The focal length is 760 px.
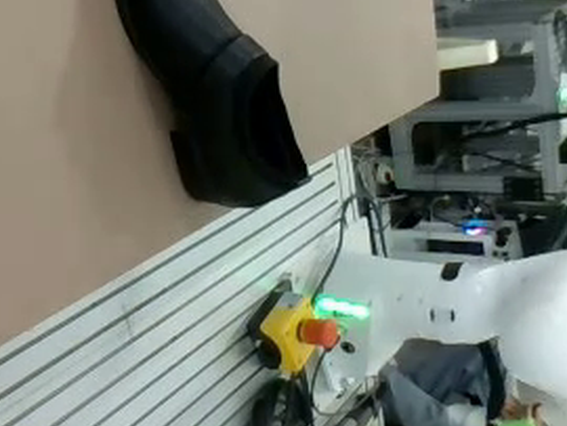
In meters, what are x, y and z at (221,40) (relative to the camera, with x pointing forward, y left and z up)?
(0.571, 0.047, 0.131)

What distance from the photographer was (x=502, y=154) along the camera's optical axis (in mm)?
2742

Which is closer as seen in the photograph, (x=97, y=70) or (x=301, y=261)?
(x=97, y=70)

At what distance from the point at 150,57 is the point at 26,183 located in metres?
0.152

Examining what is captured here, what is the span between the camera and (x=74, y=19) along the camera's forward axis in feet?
1.759

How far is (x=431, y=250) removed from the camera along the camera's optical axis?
295.6 centimetres

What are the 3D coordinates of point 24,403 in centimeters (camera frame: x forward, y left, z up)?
(68.0, 24.6, -18.0)

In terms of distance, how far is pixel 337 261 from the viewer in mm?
1119

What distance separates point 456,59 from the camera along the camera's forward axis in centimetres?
150.7

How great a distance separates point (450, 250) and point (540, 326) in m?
2.032

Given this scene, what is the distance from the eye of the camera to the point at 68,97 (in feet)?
1.760

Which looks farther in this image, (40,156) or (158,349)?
(158,349)

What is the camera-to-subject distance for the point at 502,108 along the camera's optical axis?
8.241 ft

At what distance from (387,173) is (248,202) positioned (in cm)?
230.0

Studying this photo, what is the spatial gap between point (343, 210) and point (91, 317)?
52.9 centimetres

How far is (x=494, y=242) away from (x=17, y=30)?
8.259ft

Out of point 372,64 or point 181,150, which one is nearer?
point 181,150

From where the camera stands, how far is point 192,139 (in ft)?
2.000

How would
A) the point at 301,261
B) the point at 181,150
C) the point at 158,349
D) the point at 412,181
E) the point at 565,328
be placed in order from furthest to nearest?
the point at 412,181 > the point at 301,261 > the point at 565,328 > the point at 158,349 > the point at 181,150

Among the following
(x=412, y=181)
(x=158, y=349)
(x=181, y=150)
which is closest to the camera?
(x=181, y=150)

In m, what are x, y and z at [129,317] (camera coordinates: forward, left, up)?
(0.797, 0.164, -0.111)

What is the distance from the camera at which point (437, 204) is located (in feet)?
9.786

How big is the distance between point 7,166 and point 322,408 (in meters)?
0.741
